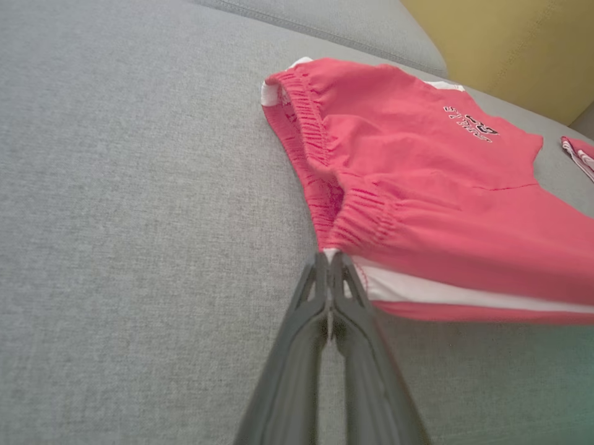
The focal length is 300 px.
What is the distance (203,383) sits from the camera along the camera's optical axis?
5.44 inches

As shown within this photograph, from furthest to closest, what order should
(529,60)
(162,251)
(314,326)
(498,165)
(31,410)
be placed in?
(529,60)
(498,165)
(162,251)
(31,410)
(314,326)

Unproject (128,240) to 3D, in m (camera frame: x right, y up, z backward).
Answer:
(-0.085, -0.009, -0.161)

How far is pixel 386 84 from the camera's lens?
27.3cm

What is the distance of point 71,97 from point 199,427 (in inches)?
8.38

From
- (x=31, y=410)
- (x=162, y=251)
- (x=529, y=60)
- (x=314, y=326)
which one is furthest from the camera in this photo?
(x=529, y=60)

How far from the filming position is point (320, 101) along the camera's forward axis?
8.33 inches

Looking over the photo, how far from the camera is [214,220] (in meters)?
0.178

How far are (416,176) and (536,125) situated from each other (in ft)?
1.244

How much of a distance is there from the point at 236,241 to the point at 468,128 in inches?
10.19

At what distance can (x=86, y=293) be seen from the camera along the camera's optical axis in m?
0.145

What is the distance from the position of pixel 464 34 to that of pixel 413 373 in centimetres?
80.1

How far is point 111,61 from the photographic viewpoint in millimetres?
240

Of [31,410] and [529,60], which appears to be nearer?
[31,410]

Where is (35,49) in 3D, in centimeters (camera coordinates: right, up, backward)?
(-18.8, 12.5, -23.1)

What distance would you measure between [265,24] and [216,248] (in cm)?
33.1

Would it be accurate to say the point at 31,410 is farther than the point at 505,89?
No

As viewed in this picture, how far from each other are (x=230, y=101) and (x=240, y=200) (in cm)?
9.8

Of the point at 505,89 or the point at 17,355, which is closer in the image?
the point at 17,355

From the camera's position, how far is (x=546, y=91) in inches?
23.27

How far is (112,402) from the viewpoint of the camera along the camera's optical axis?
0.128 meters

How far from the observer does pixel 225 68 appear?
0.888 feet

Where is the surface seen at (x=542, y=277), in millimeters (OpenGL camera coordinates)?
(110, -25, -122)
